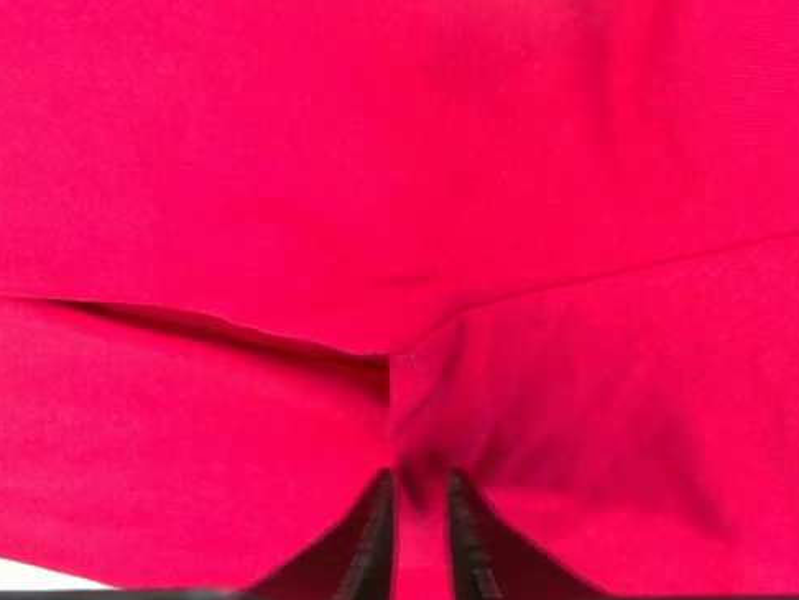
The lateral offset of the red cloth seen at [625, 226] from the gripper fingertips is forty-two millimetres to the right.
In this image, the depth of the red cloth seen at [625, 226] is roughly one hundred thirty-four millimetres.
